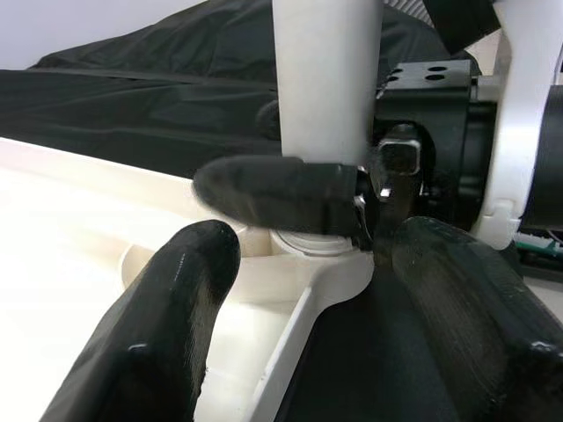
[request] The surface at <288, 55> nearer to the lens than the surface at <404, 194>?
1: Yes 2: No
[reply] 2
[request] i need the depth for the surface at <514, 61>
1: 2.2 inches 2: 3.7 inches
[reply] 2
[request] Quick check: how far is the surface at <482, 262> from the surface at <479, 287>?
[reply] 0.3 inches
